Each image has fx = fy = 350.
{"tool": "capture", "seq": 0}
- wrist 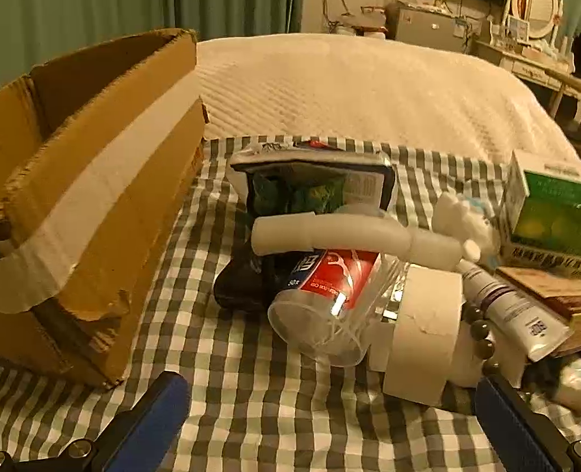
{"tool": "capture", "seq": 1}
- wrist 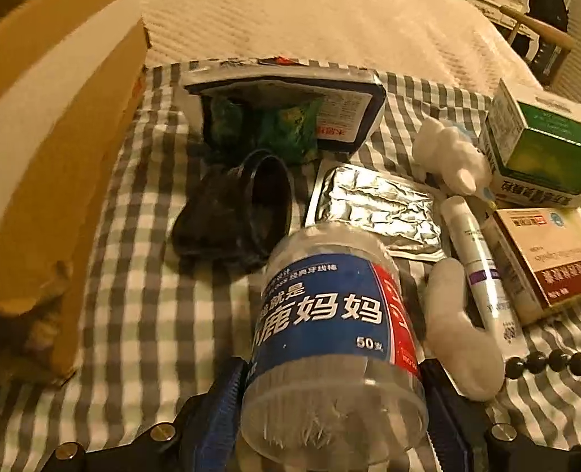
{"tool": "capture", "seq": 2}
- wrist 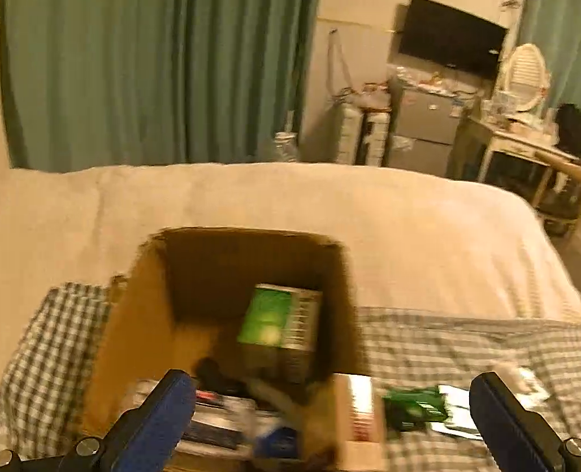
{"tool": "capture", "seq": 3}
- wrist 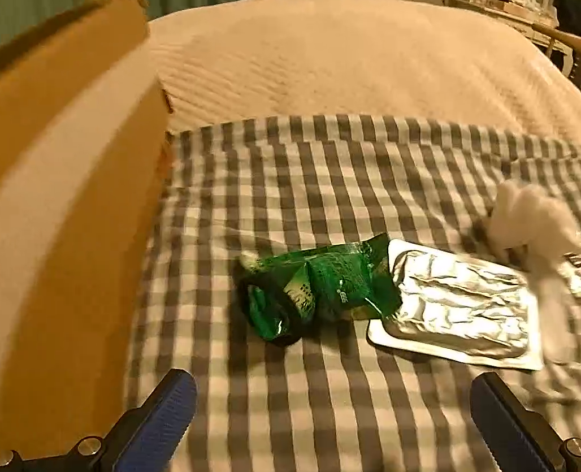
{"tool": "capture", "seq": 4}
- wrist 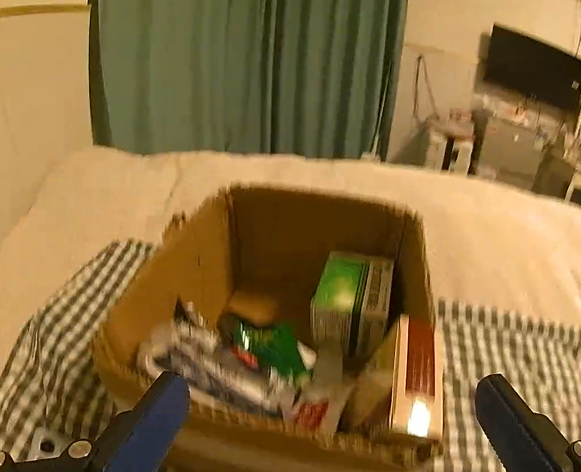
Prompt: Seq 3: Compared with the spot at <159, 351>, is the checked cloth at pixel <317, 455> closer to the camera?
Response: yep

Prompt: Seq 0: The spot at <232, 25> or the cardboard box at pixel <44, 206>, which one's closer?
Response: the cardboard box at pixel <44, 206>

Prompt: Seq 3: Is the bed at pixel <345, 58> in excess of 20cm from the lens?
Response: yep

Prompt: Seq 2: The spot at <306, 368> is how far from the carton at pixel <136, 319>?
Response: roughly 18.2cm

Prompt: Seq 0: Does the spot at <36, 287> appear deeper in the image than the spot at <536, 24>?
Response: nope

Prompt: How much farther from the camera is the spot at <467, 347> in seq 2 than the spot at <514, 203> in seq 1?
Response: 18.4cm

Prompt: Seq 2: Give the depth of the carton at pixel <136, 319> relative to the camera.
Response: roughly 31.8cm

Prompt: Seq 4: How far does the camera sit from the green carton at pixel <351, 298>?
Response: roughly 31.5cm

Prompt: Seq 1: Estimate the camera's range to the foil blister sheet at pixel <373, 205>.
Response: roughly 21.2cm

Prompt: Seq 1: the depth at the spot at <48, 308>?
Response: roughly 11.4cm

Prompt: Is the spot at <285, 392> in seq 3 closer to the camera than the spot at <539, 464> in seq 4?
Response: nope

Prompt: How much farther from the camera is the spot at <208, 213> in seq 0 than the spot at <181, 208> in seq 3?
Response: 3.7cm

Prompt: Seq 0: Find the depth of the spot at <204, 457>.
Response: roughly 13.2cm

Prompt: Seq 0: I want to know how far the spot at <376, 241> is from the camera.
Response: roughly 15.6cm

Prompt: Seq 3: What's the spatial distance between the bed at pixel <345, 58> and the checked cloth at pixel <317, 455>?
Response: roughly 33.2cm

